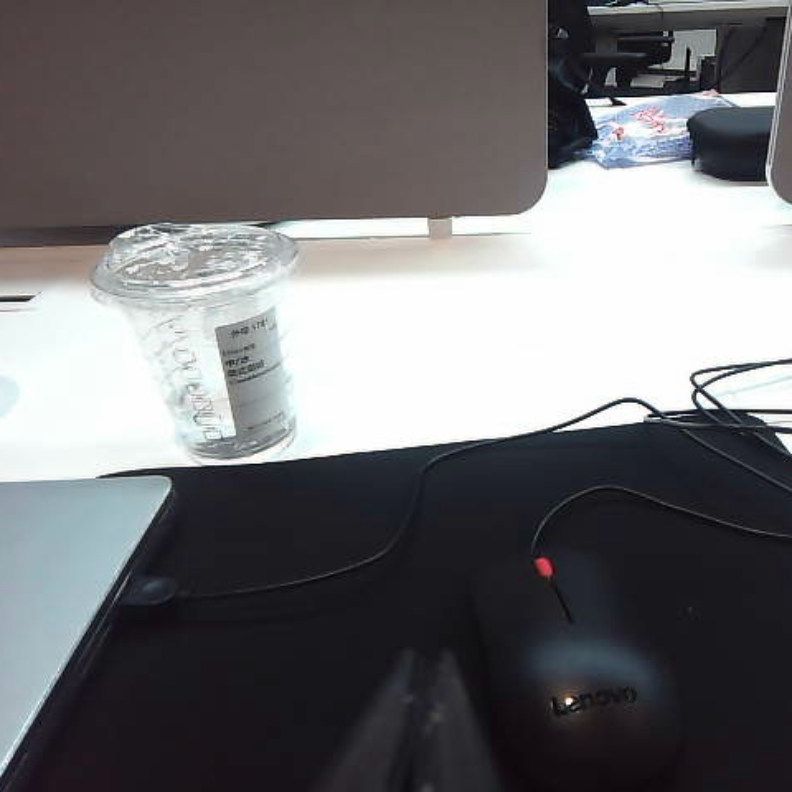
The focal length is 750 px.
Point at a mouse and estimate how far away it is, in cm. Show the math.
Location: (581, 693)
Endpoints: (487, 687), (664, 658)
Apparent span = √((664 − 487)² + (687 − 658)²) = 179 px
Actual span ≈ 5.9 cm
Depth = focal length × actual span ÷ apparent span = 750 × 5.9 ÷ 179 = 24.7 cm
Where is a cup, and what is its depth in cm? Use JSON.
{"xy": [197, 289], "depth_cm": 33.9}
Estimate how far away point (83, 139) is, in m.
0.644
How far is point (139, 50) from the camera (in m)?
0.604
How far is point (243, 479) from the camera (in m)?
0.373
